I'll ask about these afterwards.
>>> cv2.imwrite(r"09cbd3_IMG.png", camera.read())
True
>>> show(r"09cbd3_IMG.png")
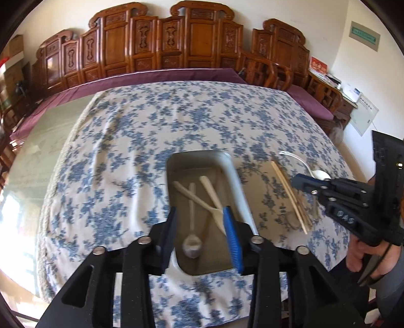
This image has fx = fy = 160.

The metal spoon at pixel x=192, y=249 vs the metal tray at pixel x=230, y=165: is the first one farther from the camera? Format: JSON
{"answer": false}
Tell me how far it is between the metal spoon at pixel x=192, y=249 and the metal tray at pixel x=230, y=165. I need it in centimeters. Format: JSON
{"answer_cm": 16.6}
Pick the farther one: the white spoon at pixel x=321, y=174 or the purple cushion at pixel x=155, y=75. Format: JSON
{"answer": "purple cushion"}
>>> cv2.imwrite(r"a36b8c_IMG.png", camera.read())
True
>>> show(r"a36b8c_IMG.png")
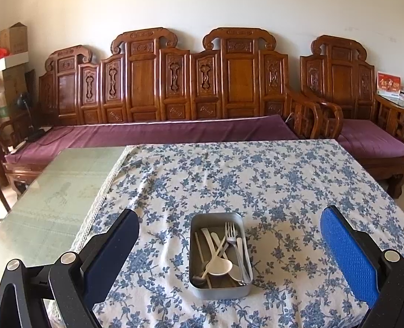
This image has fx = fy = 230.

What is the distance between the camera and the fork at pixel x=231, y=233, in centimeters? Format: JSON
{"answer_cm": 54.0}
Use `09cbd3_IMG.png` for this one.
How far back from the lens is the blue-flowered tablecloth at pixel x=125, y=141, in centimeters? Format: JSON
{"answer_cm": 36.8}
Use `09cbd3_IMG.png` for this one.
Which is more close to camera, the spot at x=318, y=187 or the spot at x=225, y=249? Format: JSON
{"answer": "spot at x=318, y=187"}
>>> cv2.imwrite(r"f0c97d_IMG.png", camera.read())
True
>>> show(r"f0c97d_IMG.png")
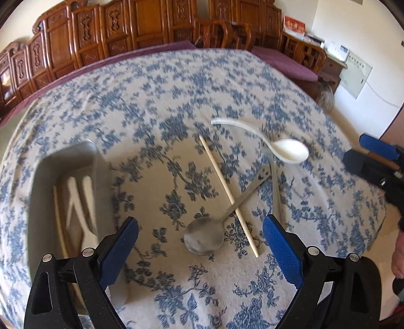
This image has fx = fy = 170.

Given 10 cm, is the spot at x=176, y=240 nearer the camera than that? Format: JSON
{"answer": false}
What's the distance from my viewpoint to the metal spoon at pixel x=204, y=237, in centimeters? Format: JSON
{"answer_cm": 17.4}
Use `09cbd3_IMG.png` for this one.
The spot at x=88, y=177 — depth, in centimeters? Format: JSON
{"answer_cm": 28.7}
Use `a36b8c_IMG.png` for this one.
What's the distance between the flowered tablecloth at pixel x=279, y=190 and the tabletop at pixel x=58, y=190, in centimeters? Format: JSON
{"answer_cm": 79.2}
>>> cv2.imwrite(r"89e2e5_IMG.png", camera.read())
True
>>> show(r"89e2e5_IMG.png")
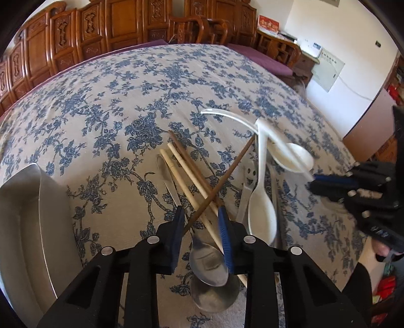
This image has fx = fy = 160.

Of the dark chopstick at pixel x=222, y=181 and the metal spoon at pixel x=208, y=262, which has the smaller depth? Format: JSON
{"answer": "metal spoon"}
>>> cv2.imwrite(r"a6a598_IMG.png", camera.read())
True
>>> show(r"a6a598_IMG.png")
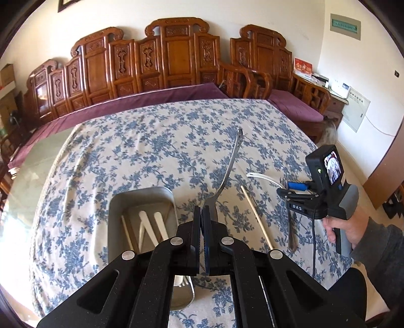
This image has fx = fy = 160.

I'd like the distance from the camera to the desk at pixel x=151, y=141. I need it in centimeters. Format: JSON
{"answer_cm": 44.8}
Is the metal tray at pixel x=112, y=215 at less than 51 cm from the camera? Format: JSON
{"answer": true}
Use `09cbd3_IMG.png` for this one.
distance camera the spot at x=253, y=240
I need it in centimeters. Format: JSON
{"answer_cm": 7.9}
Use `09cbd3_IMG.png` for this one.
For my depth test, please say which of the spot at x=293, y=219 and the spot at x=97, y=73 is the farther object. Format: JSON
{"answer": "spot at x=97, y=73"}
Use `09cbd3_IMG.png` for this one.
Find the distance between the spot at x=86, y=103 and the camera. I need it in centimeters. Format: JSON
{"answer_cm": 49.7}
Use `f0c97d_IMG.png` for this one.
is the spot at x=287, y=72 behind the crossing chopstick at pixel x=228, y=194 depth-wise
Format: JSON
{"answer": true}
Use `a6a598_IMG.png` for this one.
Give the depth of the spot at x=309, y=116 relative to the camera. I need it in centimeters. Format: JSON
{"answer_cm": 89.6}
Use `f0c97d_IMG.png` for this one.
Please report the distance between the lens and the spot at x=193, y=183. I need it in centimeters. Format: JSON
{"answer_cm": 21.8}
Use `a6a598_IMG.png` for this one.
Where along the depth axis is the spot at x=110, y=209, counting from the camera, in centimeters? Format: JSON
{"answer_cm": 23.9}
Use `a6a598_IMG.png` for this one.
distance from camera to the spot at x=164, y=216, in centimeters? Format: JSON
{"answer_cm": 28.8}
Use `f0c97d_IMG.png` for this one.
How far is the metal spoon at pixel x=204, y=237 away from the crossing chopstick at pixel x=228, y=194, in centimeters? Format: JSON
{"answer_cm": 6.5}
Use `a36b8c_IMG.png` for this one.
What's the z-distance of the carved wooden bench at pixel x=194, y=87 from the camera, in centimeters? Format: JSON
{"answer_cm": 153.3}
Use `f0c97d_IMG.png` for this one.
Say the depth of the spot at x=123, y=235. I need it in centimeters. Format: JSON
{"answer_cm": 8.6}
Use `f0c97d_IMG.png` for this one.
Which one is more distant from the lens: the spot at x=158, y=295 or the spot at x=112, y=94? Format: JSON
{"answer": "spot at x=112, y=94"}
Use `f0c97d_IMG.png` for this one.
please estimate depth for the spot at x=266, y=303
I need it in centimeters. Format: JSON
{"answer_cm": 12.9}
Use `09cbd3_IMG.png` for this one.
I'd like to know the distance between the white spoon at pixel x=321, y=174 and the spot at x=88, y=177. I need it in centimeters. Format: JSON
{"answer_cm": 60.0}
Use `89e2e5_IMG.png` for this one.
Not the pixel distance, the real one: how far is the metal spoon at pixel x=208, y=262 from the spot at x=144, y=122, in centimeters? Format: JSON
{"answer_cm": 18.6}
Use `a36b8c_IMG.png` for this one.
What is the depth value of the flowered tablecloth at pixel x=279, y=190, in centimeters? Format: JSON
{"answer_cm": 68.7}
